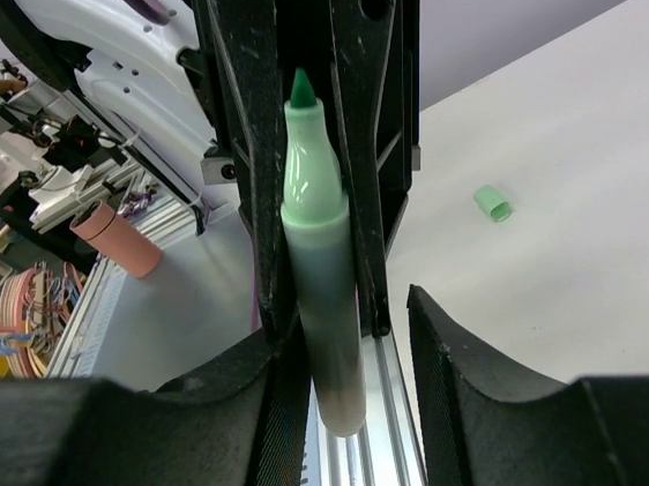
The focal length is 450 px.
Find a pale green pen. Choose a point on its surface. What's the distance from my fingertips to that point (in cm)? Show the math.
Where the fingertips would meet: pixel (361, 298), depth ~ 14.9 cm
Pale green pen: pixel (314, 211), depth ~ 9.2 cm
Forward = object depth - fingertip depth = 9.2 - 14.9 = -5.7 cm
Right of the fingertips ~ -0.9 cm
Down from the fingertips ~ -2.6 cm
Total distance = sqrt(forward**2 + right**2 + down**2) = sqrt((-5.7)**2 + (-0.9)**2 + (-2.6)**2) = 6.3 cm
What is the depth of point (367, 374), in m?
0.428
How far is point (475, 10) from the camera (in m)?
0.664
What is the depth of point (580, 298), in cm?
37.8
